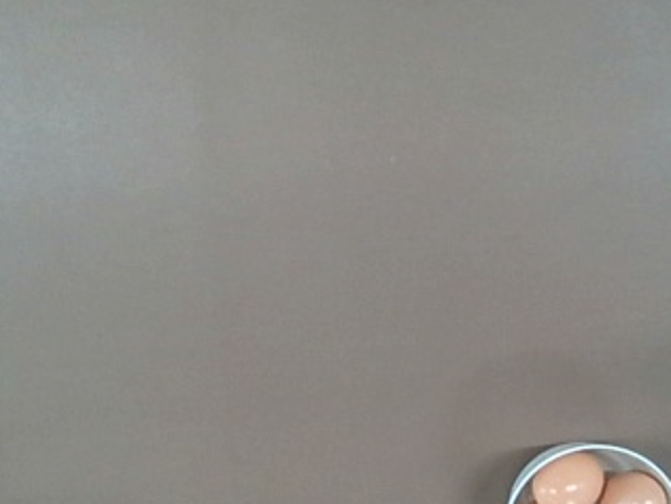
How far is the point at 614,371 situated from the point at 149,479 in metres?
0.328

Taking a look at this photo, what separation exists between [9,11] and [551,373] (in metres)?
0.429

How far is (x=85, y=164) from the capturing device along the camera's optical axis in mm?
554

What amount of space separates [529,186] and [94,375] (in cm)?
32.0

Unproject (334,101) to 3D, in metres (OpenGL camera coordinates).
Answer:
(0.000, 0.097, -0.545)

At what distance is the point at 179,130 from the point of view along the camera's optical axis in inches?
21.66

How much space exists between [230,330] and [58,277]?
0.121 meters

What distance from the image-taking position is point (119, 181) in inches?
21.81

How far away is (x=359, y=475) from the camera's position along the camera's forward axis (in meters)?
0.558

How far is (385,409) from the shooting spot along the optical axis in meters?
0.555

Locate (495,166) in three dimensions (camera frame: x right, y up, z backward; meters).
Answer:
(0.105, 0.055, -0.542)

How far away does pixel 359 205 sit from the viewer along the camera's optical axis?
1.797 ft

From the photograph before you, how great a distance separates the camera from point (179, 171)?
552 mm

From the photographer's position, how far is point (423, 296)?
21.62 inches

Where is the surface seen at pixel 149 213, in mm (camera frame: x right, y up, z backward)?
(-123, 25, -554)

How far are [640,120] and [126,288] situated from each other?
358 mm

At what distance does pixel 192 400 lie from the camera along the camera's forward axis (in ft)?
1.838

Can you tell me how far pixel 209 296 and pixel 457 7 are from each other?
0.249m
